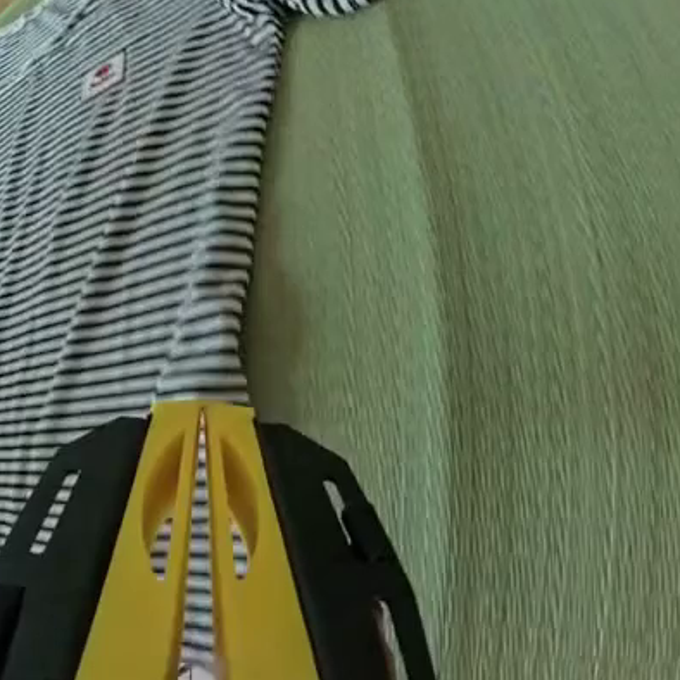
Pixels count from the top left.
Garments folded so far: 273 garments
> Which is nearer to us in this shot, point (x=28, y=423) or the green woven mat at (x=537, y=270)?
green woven mat at (x=537, y=270)
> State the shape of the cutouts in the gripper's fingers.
The cutouts are rounded, like elongated half-ovals.
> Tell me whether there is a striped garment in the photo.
Yes, a striped garment is lying on the left side.
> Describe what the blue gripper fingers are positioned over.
The gripper fingers are actually yellow, not blue, and they are over the striped fabric.
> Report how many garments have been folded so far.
273 garments
